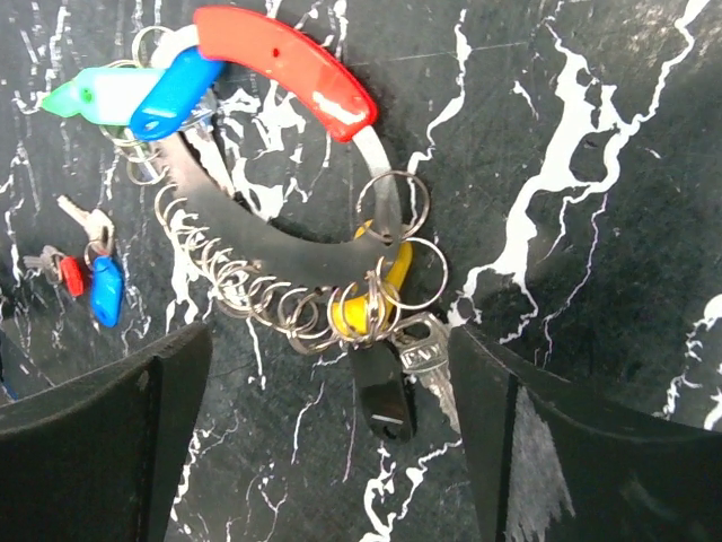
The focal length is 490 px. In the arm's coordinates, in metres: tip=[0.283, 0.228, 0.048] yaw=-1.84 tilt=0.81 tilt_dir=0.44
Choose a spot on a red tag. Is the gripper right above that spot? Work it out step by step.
Red tag: at (71, 271)
Going straight down, the gripper lands at: (369, 310)
Offset right in the image ≈ -0.202 m
Offset up in the image ≈ -0.018 m, after correcting for the viewing angle (in raw pixels, the point is above the landing spot)
Image right, in the arm's axes = (cos(yaw), sin(yaw)) = (cos(-1.84), sin(-1.84)) = (-0.266, -0.964)
Image up, in the arm's axes = (-sin(yaw), cos(yaw)) = (0.964, -0.266)
Move = offset right × image right + offset up × image up = -0.202 × (-0.266, -0.964) + (-0.018) × (0.964, -0.266) = (0.036, 0.200) m
Target = tip + move = (0.283, 0.228) + (0.036, 0.200) = (0.319, 0.428) m
Distance to move = √(0.036² + 0.200²) = 0.203 m
Lined up (within 0.02 m)? 0.203 ≥ 0.02, so no
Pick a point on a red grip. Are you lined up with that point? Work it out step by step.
Red grip: at (244, 38)
Going straight down, the gripper lands at: (369, 310)
Offset right in the image ≈ -0.046 m
Offset up in the image ≈ 0.089 m
Image right, in the arm's axes = (cos(yaw), sin(yaw)) = (cos(-1.84), sin(-1.84)) = (-0.266, -0.964)
Image up, in the arm's axes = (-sin(yaw), cos(yaw)) = (0.964, -0.266)
Move = offset right × image right + offset up × image up = -0.046 × (-0.266, -0.964) + 0.089 × (0.964, -0.266) = (0.098, 0.021) m
Target = tip + move = (0.283, 0.228) + (0.098, 0.021) = (0.381, 0.249) m
Distance to move = √(0.098² + 0.021²) = 0.100 m
Lined up (within 0.02 m)? 0.100 ≥ 0.02, so no
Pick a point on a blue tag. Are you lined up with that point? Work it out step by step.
Blue tag: at (107, 277)
Going straight down, the gripper lands at: (369, 310)
Offset right in the image ≈ -0.172 m
Offset up in the image ≈ -0.017 m, after correcting for the viewing angle (in raw pixels, the point is above the landing spot)
Image right, in the arm's axes = (cos(yaw), sin(yaw)) = (cos(-1.84), sin(-1.84)) = (-0.266, -0.964)
Image up, in the arm's axes = (-sin(yaw), cos(yaw)) = (0.964, -0.266)
Move = offset right × image right + offset up × image up = -0.172 × (-0.266, -0.964) + (-0.017) × (0.964, -0.266) = (0.029, 0.170) m
Target = tip + move = (0.283, 0.228) + (0.029, 0.170) = (0.312, 0.398) m
Distance to move = √(0.029² + 0.170²) = 0.172 m
Lined up (within 0.02 m)? 0.172 ≥ 0.02, so no
